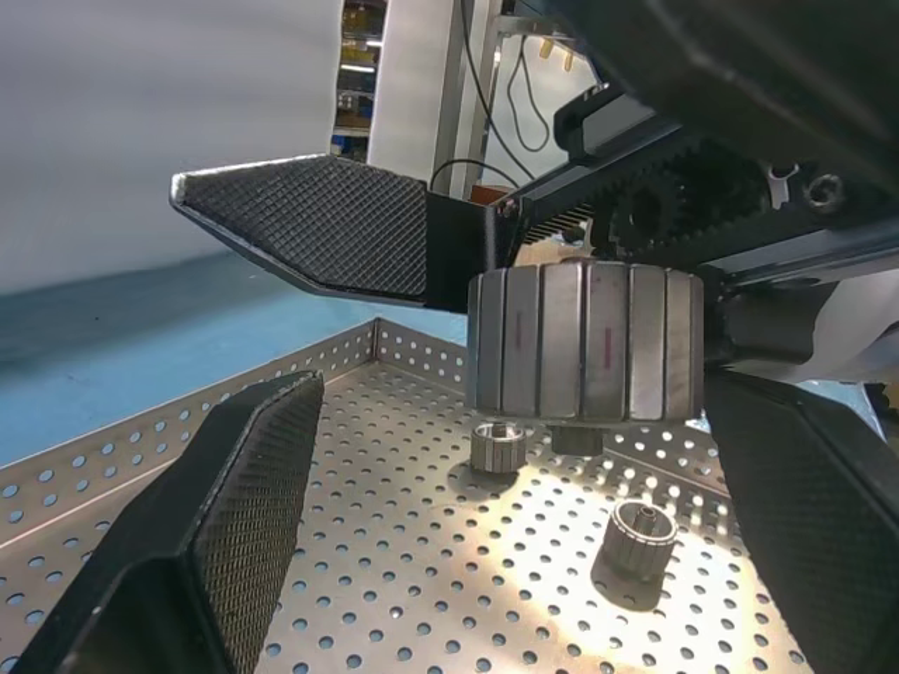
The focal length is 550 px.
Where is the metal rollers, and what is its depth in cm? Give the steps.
Pixel: (495, 448)
Edges: (471, 446), (526, 450)
Apparent size = √((526 - 471)² + (450 - 446)²) = 55 px
True size ≈ 3.4 cm
Distance = focal length · true size / apparent size = 550 · 3.4 / 55 = 34.0 cm
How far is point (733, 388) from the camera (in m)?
0.093
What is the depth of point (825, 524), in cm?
6.7
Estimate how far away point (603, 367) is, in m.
0.080
